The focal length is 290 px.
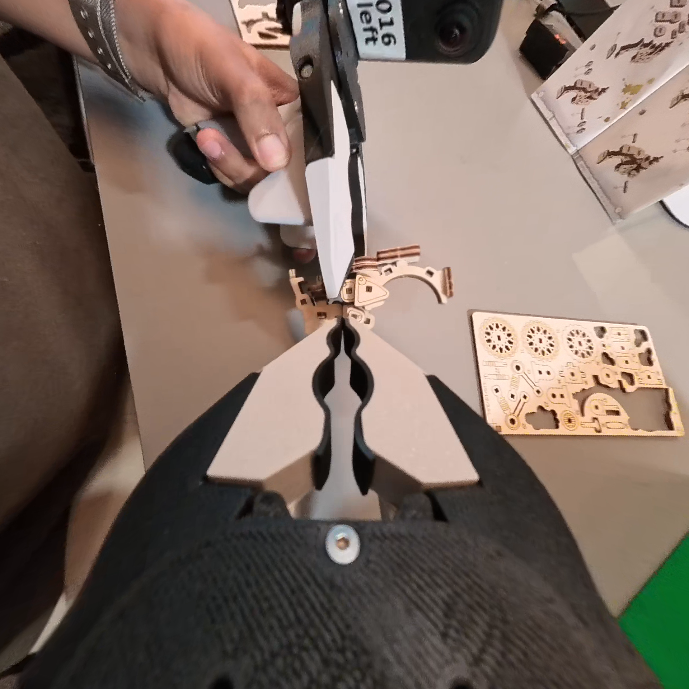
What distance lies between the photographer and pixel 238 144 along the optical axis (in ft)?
0.574

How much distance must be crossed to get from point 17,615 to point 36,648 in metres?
0.044

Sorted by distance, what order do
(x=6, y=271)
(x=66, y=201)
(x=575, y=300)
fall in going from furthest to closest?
(x=575, y=300) → (x=66, y=201) → (x=6, y=271)

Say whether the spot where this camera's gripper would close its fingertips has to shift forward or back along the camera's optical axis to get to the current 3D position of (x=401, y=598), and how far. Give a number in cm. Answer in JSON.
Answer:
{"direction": "back", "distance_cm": 10.9}

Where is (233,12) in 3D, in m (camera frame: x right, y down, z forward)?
(-0.108, -0.321, 0.280)

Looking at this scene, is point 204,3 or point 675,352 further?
point 204,3

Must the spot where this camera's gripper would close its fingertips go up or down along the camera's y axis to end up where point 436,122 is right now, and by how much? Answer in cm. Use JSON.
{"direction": "up", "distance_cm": 20.5}

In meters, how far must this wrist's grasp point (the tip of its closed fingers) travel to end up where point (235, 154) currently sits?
0.117

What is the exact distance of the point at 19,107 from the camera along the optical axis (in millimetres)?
172

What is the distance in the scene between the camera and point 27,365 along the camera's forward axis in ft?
0.514

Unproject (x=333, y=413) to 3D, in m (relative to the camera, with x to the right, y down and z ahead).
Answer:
(-0.007, 0.044, 0.185)

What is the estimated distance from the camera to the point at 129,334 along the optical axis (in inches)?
6.97

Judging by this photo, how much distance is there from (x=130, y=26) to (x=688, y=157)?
41.8 cm

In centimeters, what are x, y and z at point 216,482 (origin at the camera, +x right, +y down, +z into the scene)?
(-2.8, 3.1, 6.4)

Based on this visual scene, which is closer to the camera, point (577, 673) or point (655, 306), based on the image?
point (577, 673)

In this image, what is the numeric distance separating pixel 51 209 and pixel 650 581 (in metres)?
0.448

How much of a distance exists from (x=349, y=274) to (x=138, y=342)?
135 millimetres

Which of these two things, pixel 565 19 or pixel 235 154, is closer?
pixel 235 154

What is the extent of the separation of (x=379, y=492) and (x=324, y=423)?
2.2cm

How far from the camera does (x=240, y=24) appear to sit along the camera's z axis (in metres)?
0.272

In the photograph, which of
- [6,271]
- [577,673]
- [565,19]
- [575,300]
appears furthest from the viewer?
[565,19]

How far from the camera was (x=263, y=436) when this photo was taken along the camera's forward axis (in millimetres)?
74

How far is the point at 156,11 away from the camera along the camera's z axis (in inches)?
6.11

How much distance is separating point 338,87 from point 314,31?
0.028 meters

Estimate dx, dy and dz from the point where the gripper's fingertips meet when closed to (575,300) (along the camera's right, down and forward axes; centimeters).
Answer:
(19.9, -2.3, 9.6)

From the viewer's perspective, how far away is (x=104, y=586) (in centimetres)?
4.8

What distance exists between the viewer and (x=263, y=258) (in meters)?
0.209
